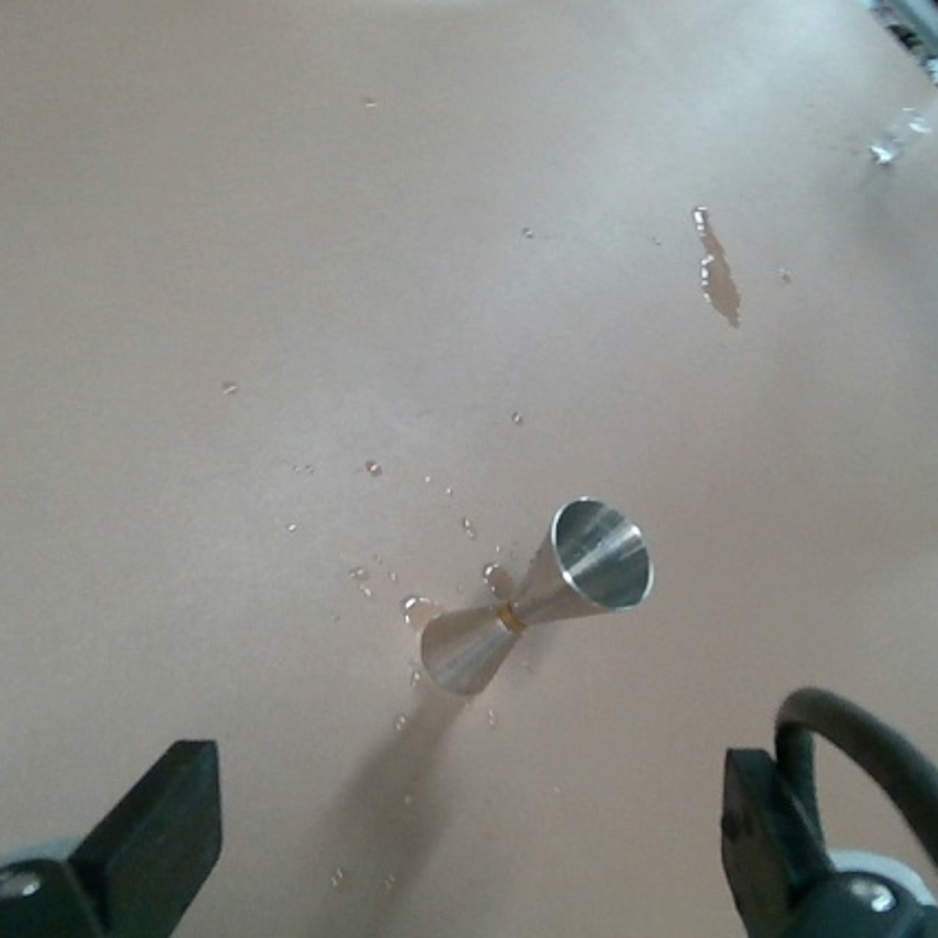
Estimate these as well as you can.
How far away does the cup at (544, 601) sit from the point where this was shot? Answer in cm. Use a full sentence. The distance between the camera and the cup at (544, 601) comes out to 34.0 centimeters.
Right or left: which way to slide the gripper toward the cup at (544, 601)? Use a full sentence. Relative to the gripper, the cup at (544, 601) is on the right.
